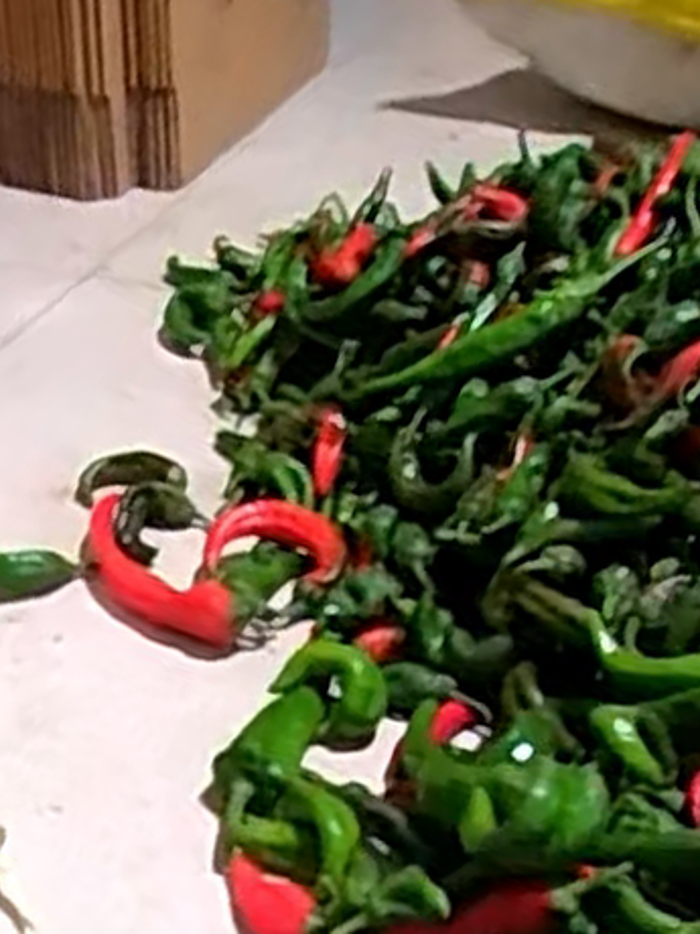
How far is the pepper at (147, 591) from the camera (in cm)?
74.7
